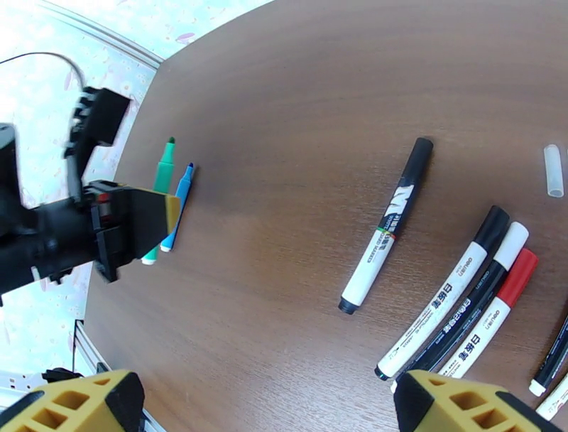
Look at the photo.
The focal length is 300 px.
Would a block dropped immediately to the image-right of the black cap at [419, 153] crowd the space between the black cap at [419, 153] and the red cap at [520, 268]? Yes
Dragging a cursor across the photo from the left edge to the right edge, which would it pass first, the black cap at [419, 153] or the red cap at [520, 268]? The black cap
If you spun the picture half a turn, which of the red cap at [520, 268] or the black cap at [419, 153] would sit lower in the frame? The black cap
